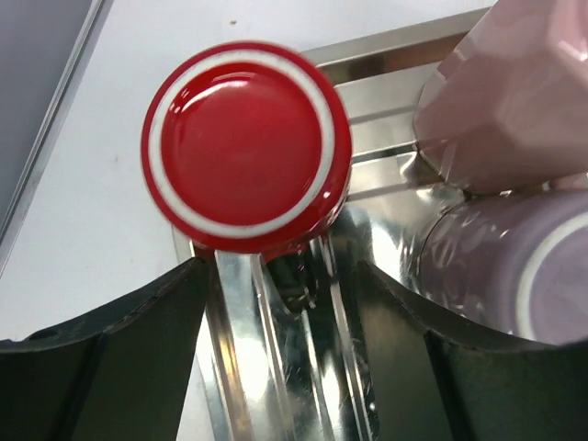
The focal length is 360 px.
nearest to tool tip (the red mug at pixel 245,140 vs the tray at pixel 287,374) - the red mug
